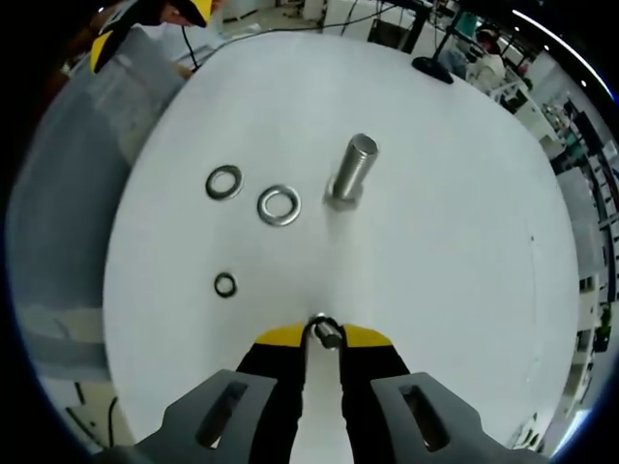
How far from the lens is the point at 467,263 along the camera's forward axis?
0.167 metres

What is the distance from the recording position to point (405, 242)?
16.4cm

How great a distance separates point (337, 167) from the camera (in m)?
0.178

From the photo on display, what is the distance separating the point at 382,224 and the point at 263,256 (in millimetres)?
99

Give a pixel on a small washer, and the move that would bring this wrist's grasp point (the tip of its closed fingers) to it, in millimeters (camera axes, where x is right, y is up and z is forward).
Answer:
[225,284], offset (-71, 26, 13)

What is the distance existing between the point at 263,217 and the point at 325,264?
60 mm

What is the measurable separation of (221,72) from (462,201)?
15.27 inches

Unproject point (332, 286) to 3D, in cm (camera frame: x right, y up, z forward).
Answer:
(1.2, -3.7, 14.7)

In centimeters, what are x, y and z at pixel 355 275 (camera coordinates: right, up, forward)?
(2.9, -3.0, 15.1)

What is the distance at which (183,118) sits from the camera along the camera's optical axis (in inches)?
7.24

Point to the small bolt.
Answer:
(331,339)

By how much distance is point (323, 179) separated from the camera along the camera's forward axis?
0.567 ft

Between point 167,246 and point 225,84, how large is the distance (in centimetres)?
23.3

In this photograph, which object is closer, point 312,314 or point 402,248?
point 312,314

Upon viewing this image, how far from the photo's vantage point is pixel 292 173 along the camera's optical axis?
171 mm

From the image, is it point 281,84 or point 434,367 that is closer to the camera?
point 434,367

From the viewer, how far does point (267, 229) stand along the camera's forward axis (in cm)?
15.4

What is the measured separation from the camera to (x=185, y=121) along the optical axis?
7.17 inches

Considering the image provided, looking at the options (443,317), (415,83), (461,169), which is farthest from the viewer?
(415,83)
